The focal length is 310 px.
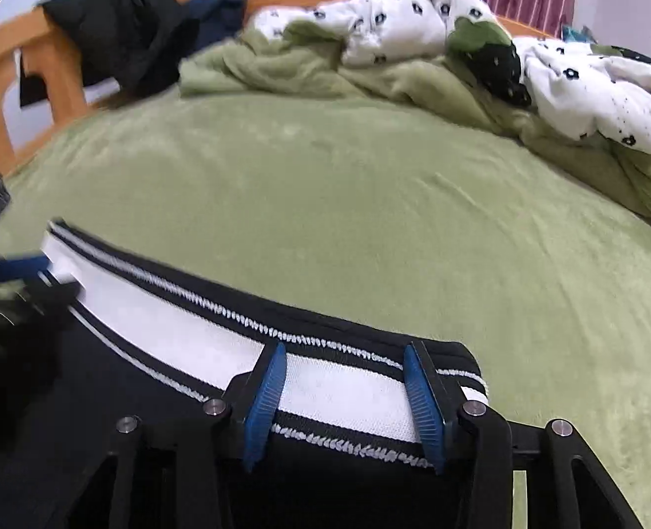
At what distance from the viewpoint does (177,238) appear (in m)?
0.234

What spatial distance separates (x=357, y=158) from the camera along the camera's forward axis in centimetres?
33.2

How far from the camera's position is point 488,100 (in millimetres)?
423

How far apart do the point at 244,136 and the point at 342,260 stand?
274 millimetres

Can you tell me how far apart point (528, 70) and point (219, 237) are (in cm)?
52.7

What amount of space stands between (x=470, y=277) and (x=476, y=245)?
40 mm

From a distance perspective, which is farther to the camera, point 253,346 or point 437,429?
point 253,346

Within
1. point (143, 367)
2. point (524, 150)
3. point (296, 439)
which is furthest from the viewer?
point (524, 150)

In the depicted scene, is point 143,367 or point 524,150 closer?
point 143,367

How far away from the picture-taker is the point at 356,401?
0.102m

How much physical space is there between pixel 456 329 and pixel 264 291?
12.5 centimetres

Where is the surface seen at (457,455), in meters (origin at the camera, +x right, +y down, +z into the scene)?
(0.031, 0.046, 0.059)

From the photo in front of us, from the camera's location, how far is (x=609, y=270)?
8.49 inches

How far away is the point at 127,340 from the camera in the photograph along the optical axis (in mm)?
129

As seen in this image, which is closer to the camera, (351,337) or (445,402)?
(445,402)

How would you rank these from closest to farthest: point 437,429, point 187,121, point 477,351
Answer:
point 437,429 → point 477,351 → point 187,121

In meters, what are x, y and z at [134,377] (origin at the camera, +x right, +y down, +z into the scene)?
(-0.092, 0.052, 0.118)

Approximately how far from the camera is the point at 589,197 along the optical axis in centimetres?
32.8

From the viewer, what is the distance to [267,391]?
0.292 ft

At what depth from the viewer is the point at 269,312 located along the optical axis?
13.3cm

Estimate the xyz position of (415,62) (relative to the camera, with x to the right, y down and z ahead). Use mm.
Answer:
(153, -362, 445)

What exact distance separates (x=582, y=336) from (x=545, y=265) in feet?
0.247

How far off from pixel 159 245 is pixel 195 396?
159 mm
